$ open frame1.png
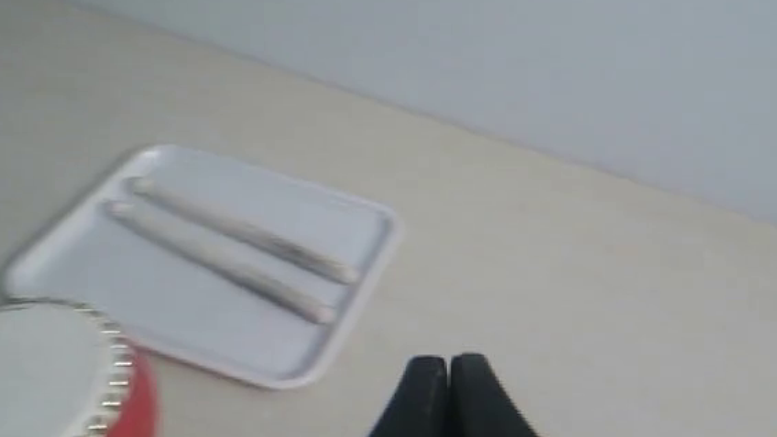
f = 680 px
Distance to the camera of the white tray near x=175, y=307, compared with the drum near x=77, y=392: farther.
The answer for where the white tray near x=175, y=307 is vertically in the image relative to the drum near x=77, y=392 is up.
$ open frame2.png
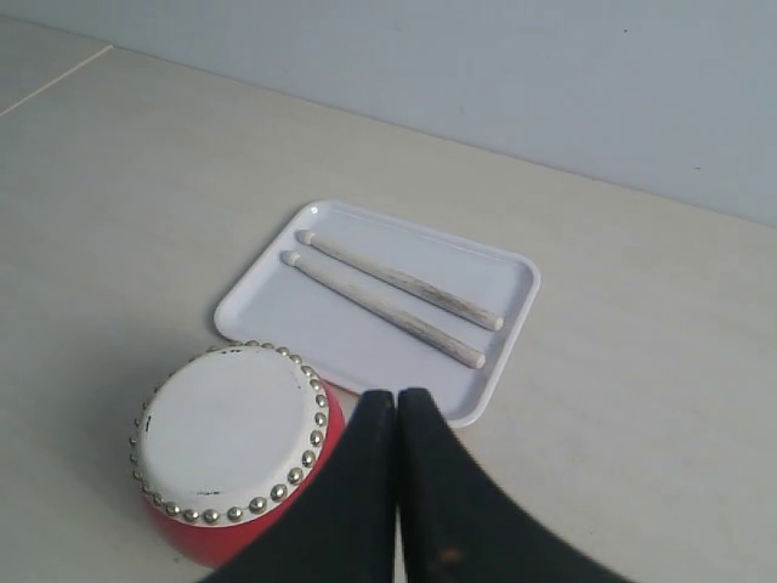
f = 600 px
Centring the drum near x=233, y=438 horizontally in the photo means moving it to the right.
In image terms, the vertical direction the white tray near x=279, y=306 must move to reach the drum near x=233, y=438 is down.
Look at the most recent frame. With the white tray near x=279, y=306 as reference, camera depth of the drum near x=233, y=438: closer.
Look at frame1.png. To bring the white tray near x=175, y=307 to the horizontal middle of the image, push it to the right.
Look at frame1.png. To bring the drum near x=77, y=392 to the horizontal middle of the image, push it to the right.
